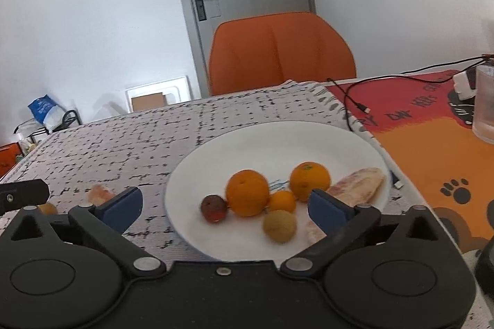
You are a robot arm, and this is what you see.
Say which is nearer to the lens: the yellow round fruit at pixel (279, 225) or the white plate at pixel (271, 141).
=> The yellow round fruit.
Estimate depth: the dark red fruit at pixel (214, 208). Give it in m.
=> 0.216 m.
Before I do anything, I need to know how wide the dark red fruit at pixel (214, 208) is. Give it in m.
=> 0.024 m.
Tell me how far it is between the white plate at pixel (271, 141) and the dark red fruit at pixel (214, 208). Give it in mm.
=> 122 mm.
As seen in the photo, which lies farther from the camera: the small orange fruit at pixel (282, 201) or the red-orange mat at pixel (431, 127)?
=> The red-orange mat.
